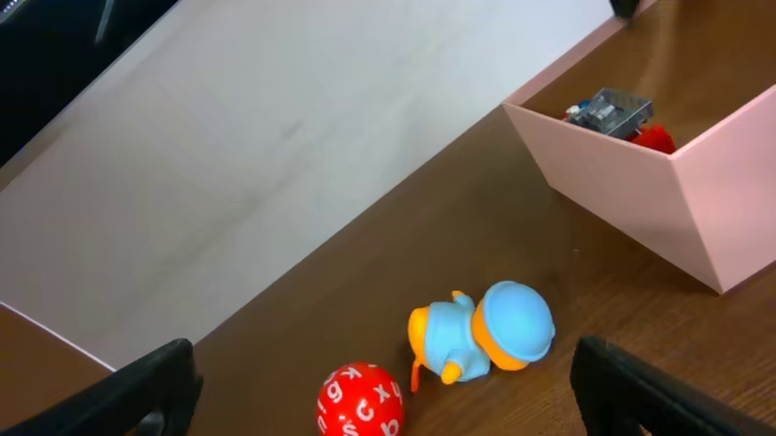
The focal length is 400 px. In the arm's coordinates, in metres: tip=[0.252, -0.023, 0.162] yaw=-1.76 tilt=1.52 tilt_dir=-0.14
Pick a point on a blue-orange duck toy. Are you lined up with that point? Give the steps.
Blue-orange duck toy: pixel (464, 337)
Where the gripper would land if it went straight down: below the image
Offset right in the image ≈ -0.037 m
Offset up in the image ≈ 0.132 m
Image right, in the arm's axes = (cos(yaw), sin(yaw)) = (cos(-1.76), sin(-1.76)) = (-0.188, -0.982)
Image up, in the arm's axes = (-sin(yaw), cos(yaw)) = (0.982, -0.188)
Move = offset right × image right + offset up × image up = -0.037 × (-0.188, -0.982) + 0.132 × (0.982, -0.188) = (0.137, 0.012) m
New position = tip + move = (0.252, -0.023) + (0.137, 0.012) = (0.389, -0.011) m
Length of the move = √(0.137² + 0.012²) = 0.138 m
Lined up (within 0.02 m)? 0.138 ≥ 0.02, so no
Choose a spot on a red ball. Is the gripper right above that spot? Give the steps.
Red ball: pixel (359, 411)
Where the gripper would land if it went straight down: below the image
Offset right in the image ≈ -0.114 m
Offset up in the image ≈ 0.096 m
Image right, in the arm's axes = (cos(yaw), sin(yaw)) = (cos(-1.76), sin(-1.76)) = (-0.188, -0.982)
Image up, in the arm's axes = (-sin(yaw), cos(yaw)) = (0.982, -0.188)
Move = offset right × image right + offset up × image up = -0.114 × (-0.188, -0.982) + 0.096 × (0.982, -0.188) = (0.116, 0.094) m
New position = tip + move = (0.252, -0.023) + (0.116, 0.094) = (0.368, 0.071) m
Length of the move = √(0.116² + 0.094²) = 0.149 m
Lined up (within 0.02 m)? 0.149 ≥ 0.02, so no
